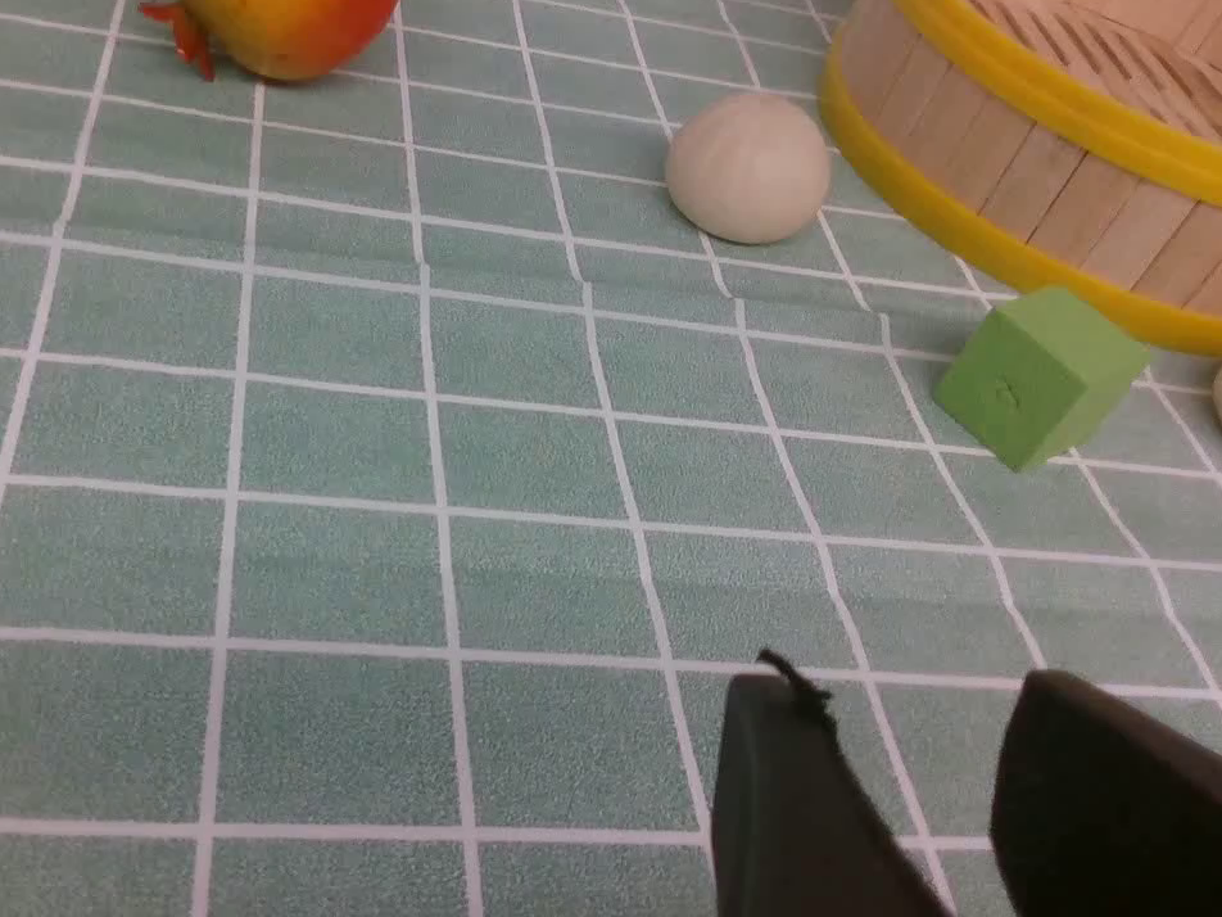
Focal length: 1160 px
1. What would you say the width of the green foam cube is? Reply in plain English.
In reality, the green foam cube is 44 millimeters wide.
